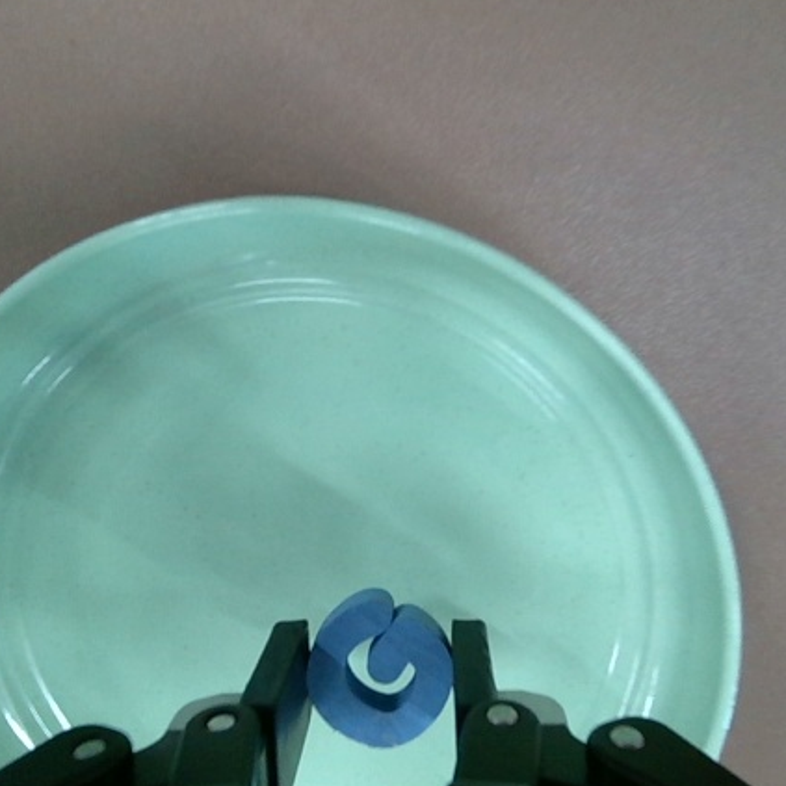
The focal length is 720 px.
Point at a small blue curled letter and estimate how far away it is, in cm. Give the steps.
Position in the image: (378, 669)
Endpoints: (345, 736), (414, 606)
Size in the image = sqrt((414 - 345)**2 + (736 - 606)**2) = 147 px
Physical size ~ 2.9 cm
Depth = focal length * physical size / size in the image = 720 * 2.9 / 147 = 14.2 cm
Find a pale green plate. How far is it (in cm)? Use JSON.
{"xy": [292, 415], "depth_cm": 17.3}
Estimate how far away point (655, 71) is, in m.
0.158
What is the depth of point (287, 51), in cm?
16.0
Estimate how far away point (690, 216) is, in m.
0.163
